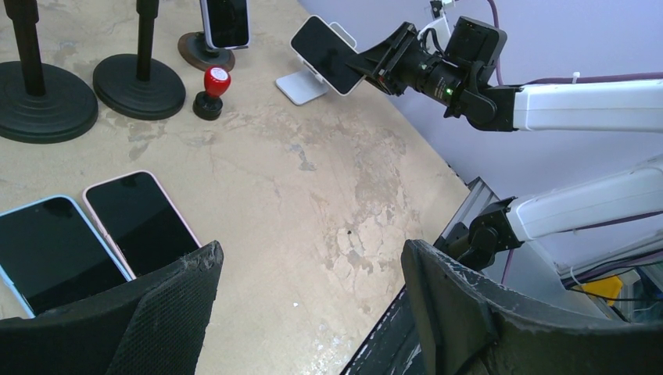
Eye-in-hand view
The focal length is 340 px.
Query: Suppose a hand presses on the camera-view left side of the pink-cased phone and shoves it sideways; will the pink-cased phone go away from the gripper or toward the gripper?
Result: Toward the gripper
Query: If a curtain were drawn across the photo starting from the left edge, would the pink-cased phone be hidden before the centre is?
Result: Yes
Query: In an upside-down mirrored copy of this picture, flipped only top to bottom, which half holds the part of the phone stand at (49, 107): left or right?
Result: Left
